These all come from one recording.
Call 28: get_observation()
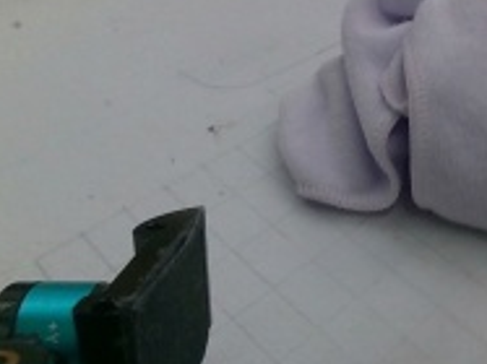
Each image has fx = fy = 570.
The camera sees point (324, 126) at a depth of 25.4 cm.
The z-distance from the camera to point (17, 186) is 25.6 cm.
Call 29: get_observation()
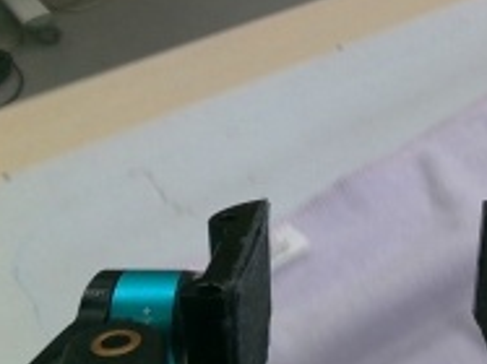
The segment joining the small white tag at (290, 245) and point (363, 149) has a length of 7.3 cm.
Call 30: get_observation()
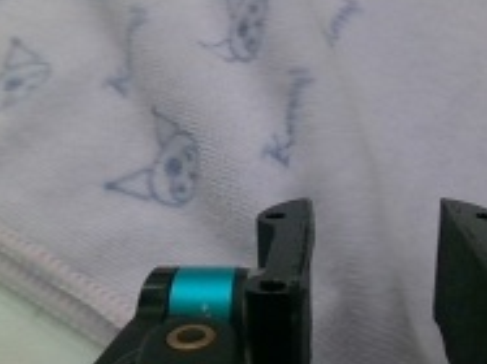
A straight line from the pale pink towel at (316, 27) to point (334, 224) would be 7.4 cm long.
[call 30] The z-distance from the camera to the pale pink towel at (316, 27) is 18.2 cm.
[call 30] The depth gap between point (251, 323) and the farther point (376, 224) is 6.2 cm.
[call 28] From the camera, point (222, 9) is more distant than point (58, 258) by 13.8 cm.
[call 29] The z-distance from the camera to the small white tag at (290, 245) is 25.1 cm.
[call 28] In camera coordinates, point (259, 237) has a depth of 22.7 cm.
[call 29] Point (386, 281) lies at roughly 23.6 cm from the camera.
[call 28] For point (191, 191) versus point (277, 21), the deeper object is point (277, 21).
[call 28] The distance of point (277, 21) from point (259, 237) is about 17.2 cm.
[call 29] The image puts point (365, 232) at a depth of 25.4 cm.
